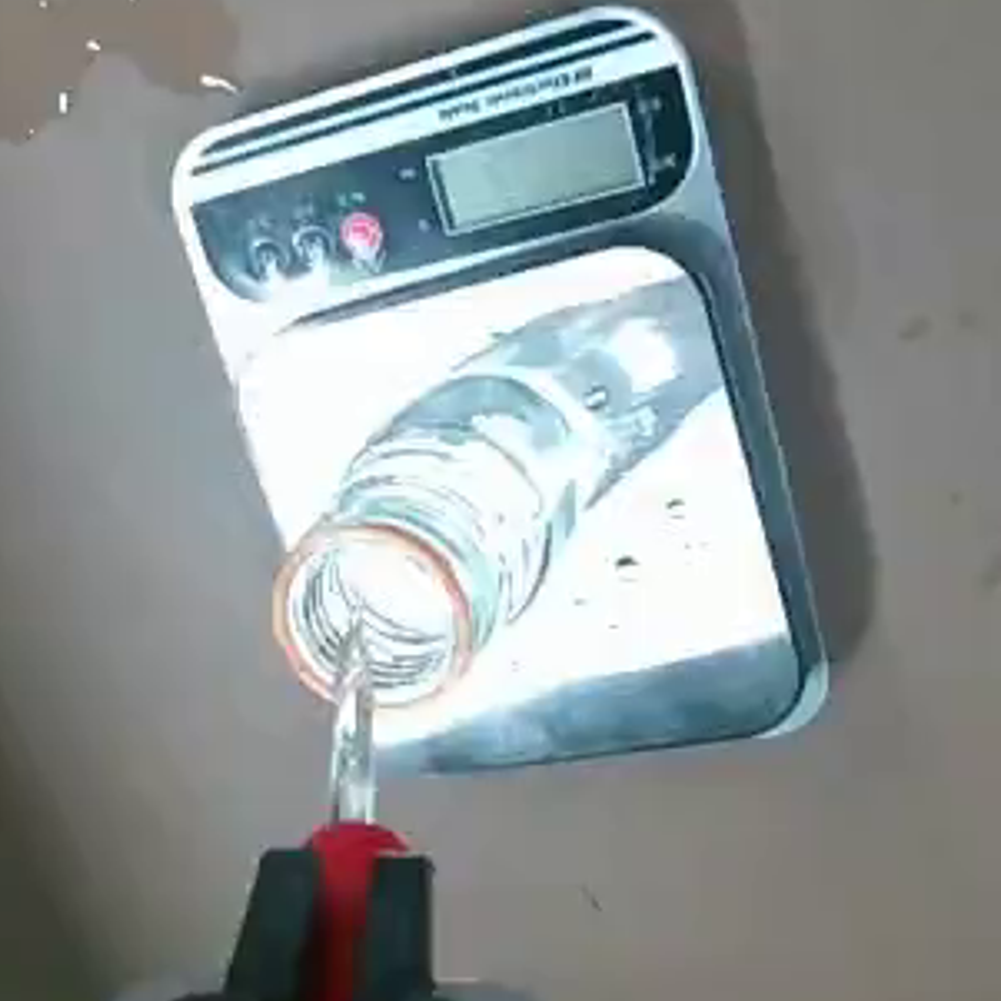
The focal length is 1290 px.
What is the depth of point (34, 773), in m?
0.48
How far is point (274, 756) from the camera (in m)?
0.44
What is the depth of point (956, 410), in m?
0.34
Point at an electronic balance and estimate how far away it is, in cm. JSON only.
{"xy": [467, 257], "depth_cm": 34.1}
